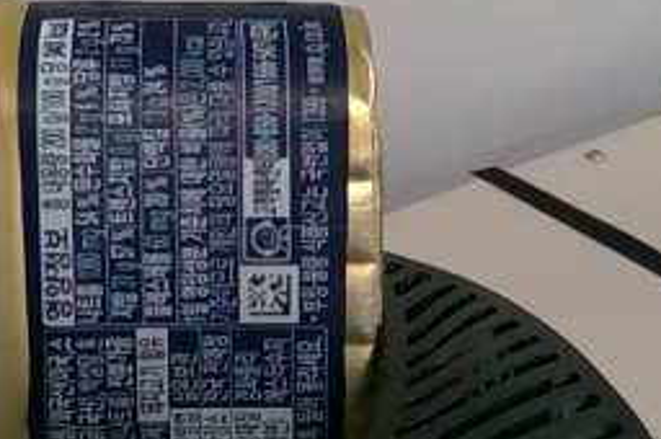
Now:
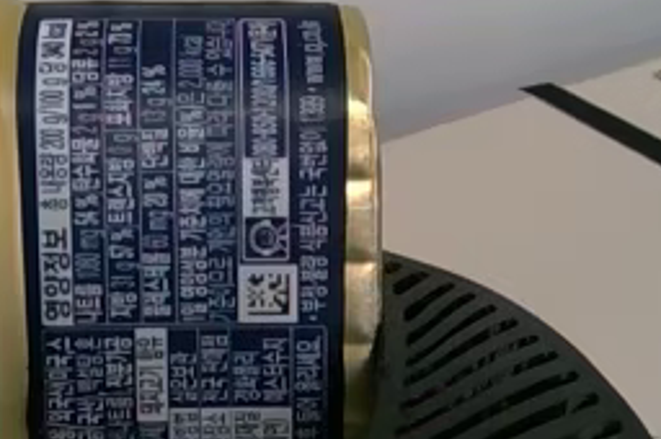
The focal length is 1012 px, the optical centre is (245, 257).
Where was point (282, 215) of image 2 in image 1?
moved
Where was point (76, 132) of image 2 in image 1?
moved
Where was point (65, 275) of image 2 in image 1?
moved
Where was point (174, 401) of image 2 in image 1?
moved
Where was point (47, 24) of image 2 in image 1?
on the gripper
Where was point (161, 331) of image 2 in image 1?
moved
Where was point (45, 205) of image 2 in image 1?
moved
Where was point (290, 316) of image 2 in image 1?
moved
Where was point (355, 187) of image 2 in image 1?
moved
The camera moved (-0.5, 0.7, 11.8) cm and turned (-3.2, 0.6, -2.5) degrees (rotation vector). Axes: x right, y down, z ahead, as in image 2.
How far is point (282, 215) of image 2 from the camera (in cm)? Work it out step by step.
Match in image 1: it moved, so can't triangulate
Depth ≈ 11.1 cm
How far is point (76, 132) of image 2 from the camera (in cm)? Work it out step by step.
Match in image 1: it moved, so can't triangulate
Depth ≈ 10.9 cm
